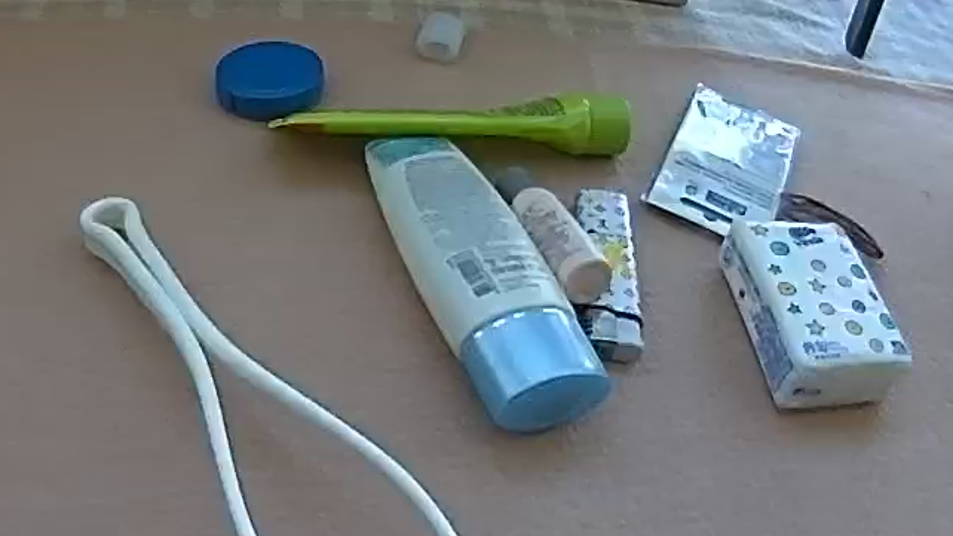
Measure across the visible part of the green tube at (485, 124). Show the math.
True size ≈ 15.4 cm
Endpoints: (272, 124), (631, 124)
Apparent size = 631 - 272 = 359 px
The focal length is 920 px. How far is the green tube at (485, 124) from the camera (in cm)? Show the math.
Depth = focal length * true size / apparent size = 920 * 15.4 / 359 = 39.5 cm
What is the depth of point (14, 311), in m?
0.320
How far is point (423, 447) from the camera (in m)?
0.297
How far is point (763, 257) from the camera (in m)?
0.326
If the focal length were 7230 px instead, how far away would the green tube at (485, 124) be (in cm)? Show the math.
Depth = focal length * true size / apparent size = 7230 * 15.4 / 359 = 310.1 cm
